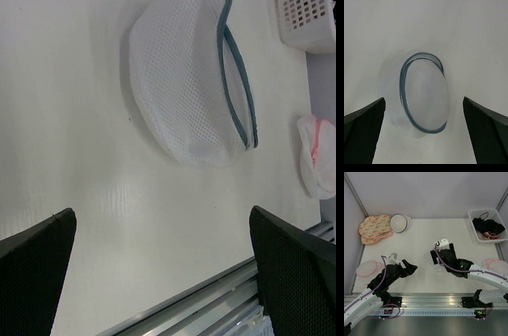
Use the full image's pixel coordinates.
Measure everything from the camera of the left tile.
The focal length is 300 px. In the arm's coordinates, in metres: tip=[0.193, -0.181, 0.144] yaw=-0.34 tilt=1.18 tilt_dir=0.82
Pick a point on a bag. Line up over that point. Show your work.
Bag: pixel (181, 85)
Spot straight below the gripper: (47, 214)
Error right in the image ≈ 0.091 m
Error up in the image ≈ 0.119 m
Image right, in the arm's axes = (cos(yaw), sin(yaw)) = (cos(-0.34), sin(-0.34)) = (0.943, -0.333)
Image up, in the arm's axes = (-sin(yaw), cos(yaw)) = (0.333, 0.943)
Move = error right * image right + error up * image up = 0.091 * (0.943, -0.333) + 0.119 * (0.333, 0.943) = (0.125, 0.082) m
New position = tip + move = (0.193, -0.181) + (0.125, 0.082) = (0.318, -0.099) m
Length of the move = sqrt(0.125^2 + 0.082^2) = 0.149 m
Lined up before the move (within 0.02 m)? 0.149 >= 0.02, so no
